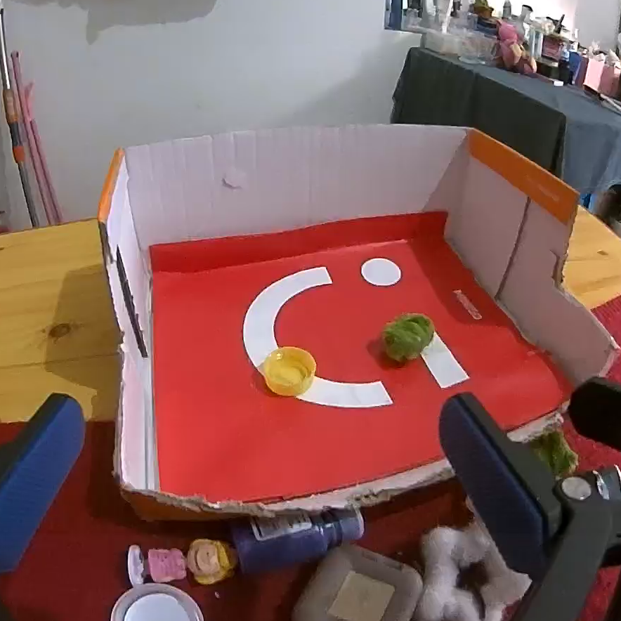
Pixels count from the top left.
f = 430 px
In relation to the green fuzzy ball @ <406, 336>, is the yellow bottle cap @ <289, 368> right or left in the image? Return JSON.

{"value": "left"}

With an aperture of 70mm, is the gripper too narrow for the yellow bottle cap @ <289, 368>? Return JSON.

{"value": false}

